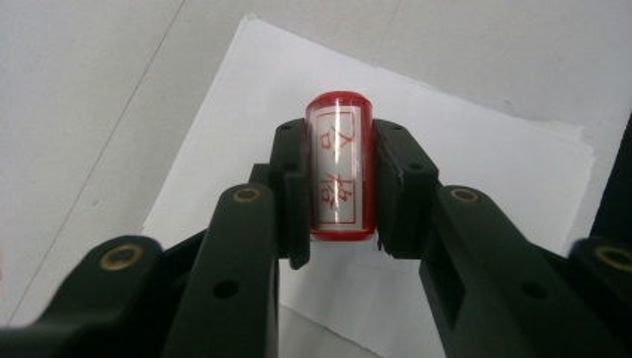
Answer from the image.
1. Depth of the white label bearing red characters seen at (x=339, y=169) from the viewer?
10.1 centimeters.
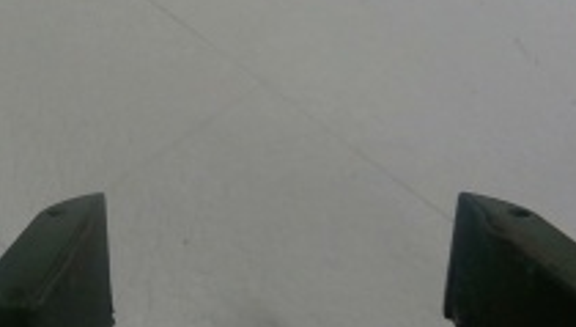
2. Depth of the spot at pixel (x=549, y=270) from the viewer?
7.7 centimeters.
